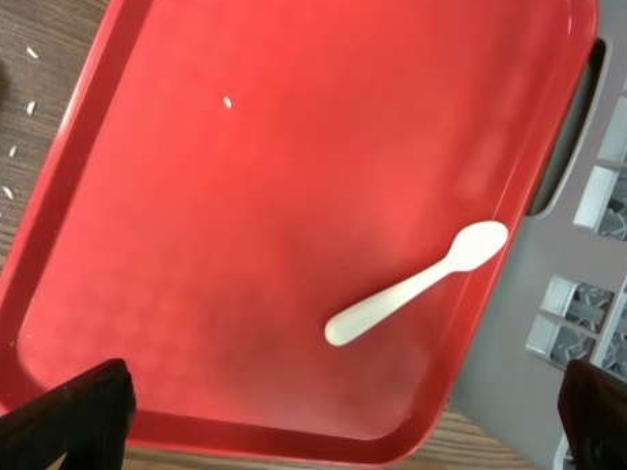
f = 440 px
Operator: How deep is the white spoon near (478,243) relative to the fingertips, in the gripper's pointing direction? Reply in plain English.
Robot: To be level with the white spoon near (478,243), the gripper must still advance 22.1 centimeters.
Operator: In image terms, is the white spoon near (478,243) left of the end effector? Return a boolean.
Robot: False
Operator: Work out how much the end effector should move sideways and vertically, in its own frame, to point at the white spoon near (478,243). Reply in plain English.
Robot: The in-plane displacement from the gripper axis to the white spoon near (478,243) amounts to 9.6 centimeters right and 8.5 centimeters down.
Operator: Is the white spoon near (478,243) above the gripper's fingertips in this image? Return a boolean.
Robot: True.
